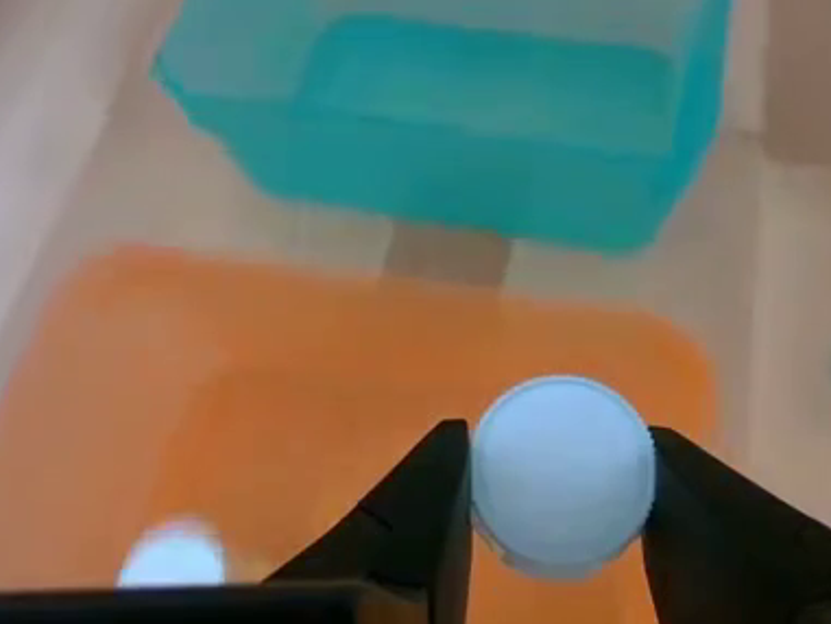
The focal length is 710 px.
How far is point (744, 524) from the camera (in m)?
0.070
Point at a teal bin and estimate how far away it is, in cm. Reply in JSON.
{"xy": [465, 84], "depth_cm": 31.3}
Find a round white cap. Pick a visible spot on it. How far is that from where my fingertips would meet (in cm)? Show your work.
Where the fingertips would meet: pixel (568, 463), depth ≈ 11.0 cm
Round white cap: pixel (175, 555), depth ≈ 17.1 cm
Forward = object depth − fingertip depth = 17.1 − 11.0 = 6.1 cm
Right of the fingertips ≈ -9.0 cm
Down from the fingertips ≈ 3.3 cm
Total distance = √(forward² + right² + down²) = √(6.1² + (-9.0)² + 3.3²) = 11.4 cm
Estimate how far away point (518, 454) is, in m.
0.099
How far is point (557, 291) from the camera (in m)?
0.269
